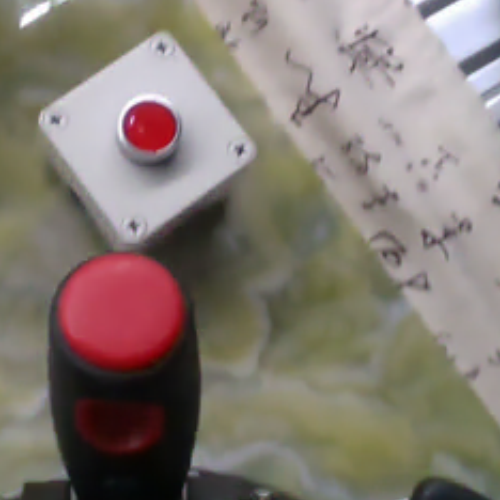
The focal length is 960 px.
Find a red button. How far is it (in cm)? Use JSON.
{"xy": [150, 125], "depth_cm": 42.1}
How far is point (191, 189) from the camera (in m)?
0.43
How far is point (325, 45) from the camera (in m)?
0.52
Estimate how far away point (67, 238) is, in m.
0.50
